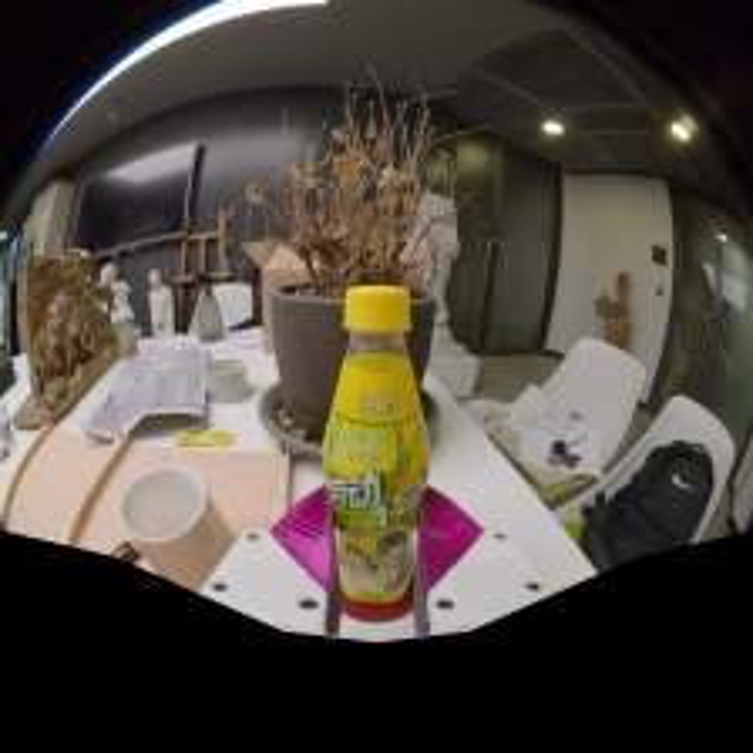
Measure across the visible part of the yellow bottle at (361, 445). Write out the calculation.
Physical size ≈ 4.3 cm
Endpoints: (324, 445), (425, 445)
Size in the image = 425 − 324 = 101 px
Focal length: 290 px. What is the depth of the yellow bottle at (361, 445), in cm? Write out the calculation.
Distance from the camera = focal length × physical size / size in the image = 290 × 4.3 / 101 = 12.3 cm
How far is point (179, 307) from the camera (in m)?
2.020
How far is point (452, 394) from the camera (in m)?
2.184
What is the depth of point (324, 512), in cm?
11.8
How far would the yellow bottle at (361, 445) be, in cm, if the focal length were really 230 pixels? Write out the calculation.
Distance from the camera = focal length × physical size / size in the image = 230 × 4.3 / 101 = 9.8 cm
